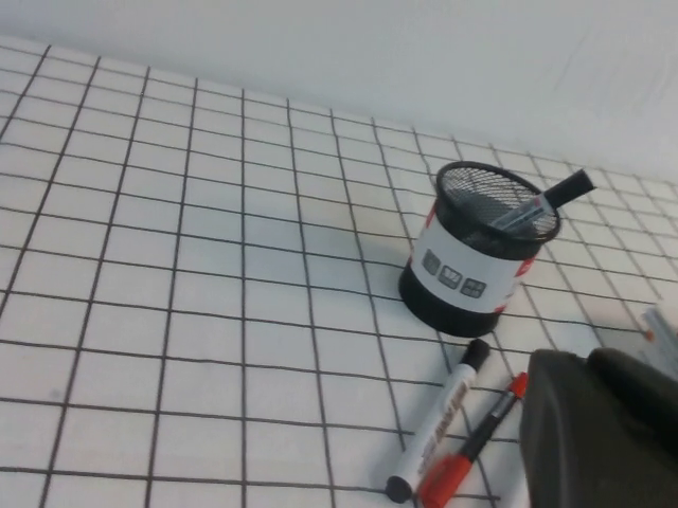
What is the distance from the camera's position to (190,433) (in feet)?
1.166

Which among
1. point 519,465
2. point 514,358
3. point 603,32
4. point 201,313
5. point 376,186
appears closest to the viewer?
point 519,465

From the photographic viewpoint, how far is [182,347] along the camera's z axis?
1.312 feet

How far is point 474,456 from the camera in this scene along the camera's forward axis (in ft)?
1.252

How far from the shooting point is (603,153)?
0.790 metres

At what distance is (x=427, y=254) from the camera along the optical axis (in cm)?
45.7

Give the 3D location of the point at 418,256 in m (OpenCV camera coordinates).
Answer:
(0.063, -0.004, 0.469)

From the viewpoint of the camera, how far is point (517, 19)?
671mm

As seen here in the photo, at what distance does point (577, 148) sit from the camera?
78.3 centimetres

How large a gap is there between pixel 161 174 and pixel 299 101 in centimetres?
22.8

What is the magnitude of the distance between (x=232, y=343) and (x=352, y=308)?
0.323ft

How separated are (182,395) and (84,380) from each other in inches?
2.16

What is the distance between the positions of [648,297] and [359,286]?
0.281 m

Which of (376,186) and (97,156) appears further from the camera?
(376,186)

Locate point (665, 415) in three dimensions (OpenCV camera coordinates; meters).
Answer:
(0.045, 0.021, 0.088)

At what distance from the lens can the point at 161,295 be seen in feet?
1.406

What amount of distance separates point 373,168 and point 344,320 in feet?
0.748

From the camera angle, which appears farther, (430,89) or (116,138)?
(430,89)

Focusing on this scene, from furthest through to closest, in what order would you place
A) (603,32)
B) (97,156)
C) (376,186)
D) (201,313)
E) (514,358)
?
1. (603,32)
2. (376,186)
3. (97,156)
4. (514,358)
5. (201,313)

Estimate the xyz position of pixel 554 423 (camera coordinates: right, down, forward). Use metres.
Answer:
(0.032, 0.023, 0.093)

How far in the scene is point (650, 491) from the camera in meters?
0.069

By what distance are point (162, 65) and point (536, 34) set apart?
1.296ft

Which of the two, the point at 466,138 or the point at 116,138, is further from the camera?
the point at 466,138
